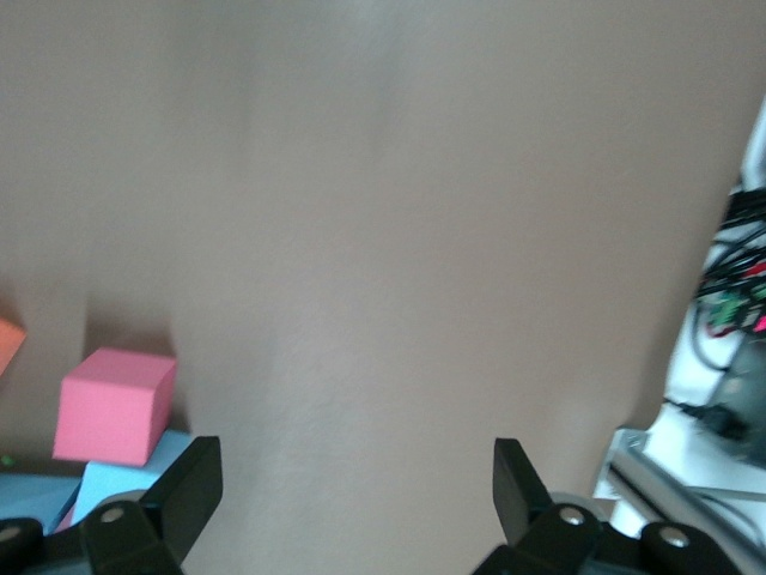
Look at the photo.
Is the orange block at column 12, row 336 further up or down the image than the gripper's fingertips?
In the image, the orange block at column 12, row 336 appears further up.
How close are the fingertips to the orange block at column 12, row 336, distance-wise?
The Euclidean distance from the gripper fingertips to the orange block at column 12, row 336 is 32.2 cm.
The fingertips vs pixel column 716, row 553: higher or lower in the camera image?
In the camera image, the fingertips appear higher than pixel column 716, row 553.
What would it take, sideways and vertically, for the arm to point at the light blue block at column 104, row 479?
The in-plane displacement between the gripper axis and the light blue block at column 104, row 479 amounts to 18.5 cm left and 8.0 cm down.
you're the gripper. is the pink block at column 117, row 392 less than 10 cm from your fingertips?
No.
